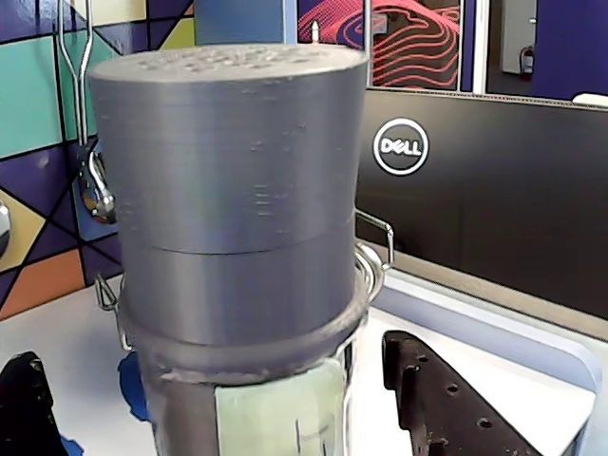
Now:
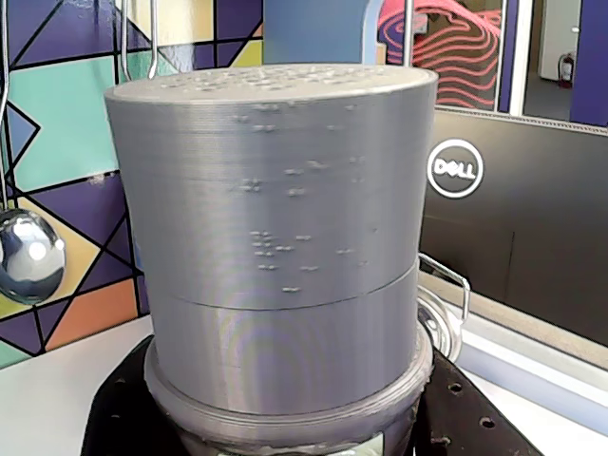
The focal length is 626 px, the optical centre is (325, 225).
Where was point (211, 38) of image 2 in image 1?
[144, 17]
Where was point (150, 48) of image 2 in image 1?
[86, 28]
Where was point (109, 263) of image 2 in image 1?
[55, 234]
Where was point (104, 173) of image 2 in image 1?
[45, 147]
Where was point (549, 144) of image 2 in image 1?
[490, 120]
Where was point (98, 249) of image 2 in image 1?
[43, 220]
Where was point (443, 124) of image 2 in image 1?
[387, 104]
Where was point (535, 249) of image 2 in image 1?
[483, 222]
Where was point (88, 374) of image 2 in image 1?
[38, 337]
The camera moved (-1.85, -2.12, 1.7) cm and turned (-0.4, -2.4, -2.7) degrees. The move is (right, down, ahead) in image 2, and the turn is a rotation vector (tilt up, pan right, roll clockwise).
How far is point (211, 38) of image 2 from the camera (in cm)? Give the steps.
Match in image 1: (144, 17)
Lens distortion: too large to triangulate
Depth by eye ~ 28.0 cm
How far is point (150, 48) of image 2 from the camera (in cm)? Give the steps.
Match in image 1: (86, 28)
Lens distortion: too large to triangulate
Depth by eye ~ 26.5 cm
